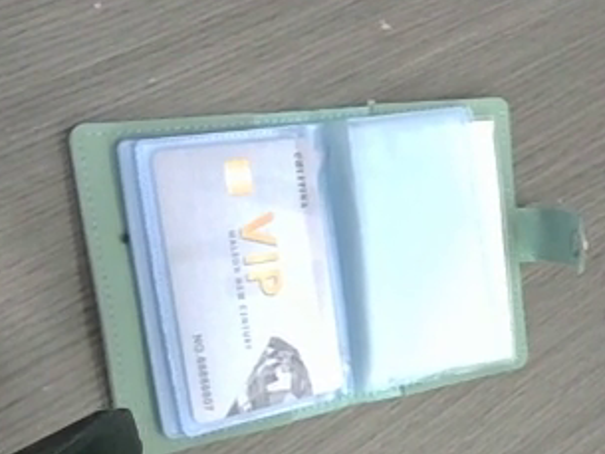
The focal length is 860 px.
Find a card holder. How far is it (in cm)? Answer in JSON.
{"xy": [94, 185], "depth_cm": 25.6}
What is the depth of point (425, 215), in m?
0.30
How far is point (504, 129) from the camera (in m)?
0.32
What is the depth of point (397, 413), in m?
0.32
